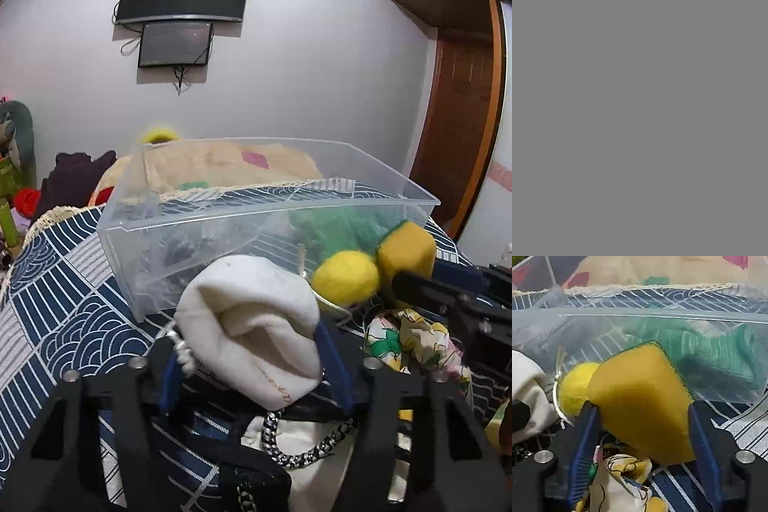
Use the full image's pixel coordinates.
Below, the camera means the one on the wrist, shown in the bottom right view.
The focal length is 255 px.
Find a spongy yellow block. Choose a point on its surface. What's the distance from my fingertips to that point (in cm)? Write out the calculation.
Where the fingertips would meet: at (643, 417), depth ≈ 12.9 cm
Spongy yellow block: at (645, 399), depth ≈ 10.0 cm
Forward = object depth − fingertip depth = 10.0 − 12.9 = -2.9 cm
Right of the fingertips ≈ 0.0 cm
Down from the fingertips ≈ -1.6 cm
Distance = √(forward² + right² + down²) = √((-2.9)² + 0.0² + (-1.6)²) = 3.3 cm
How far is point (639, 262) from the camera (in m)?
0.277
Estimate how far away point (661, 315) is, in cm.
12.8
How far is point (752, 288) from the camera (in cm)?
24.0
